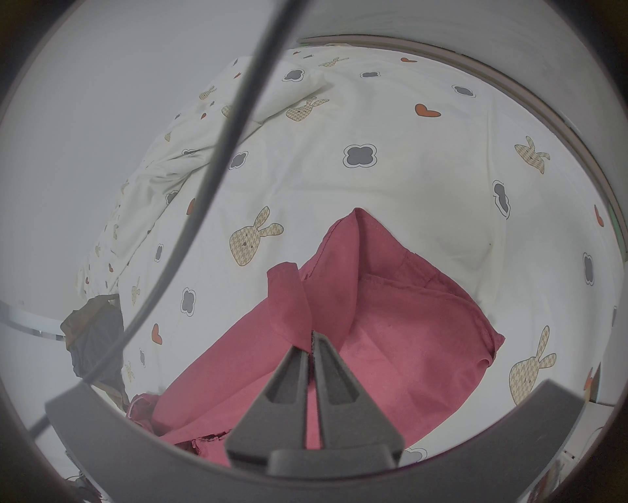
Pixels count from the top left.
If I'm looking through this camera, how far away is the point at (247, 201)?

approximately 24.0 centimeters

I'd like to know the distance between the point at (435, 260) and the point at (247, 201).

approximately 25.1 centimeters

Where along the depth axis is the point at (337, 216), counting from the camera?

approximately 18.3 centimeters

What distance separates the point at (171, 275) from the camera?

approximately 27.0 centimeters

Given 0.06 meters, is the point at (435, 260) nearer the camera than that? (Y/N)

N

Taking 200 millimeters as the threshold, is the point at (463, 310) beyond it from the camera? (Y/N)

N

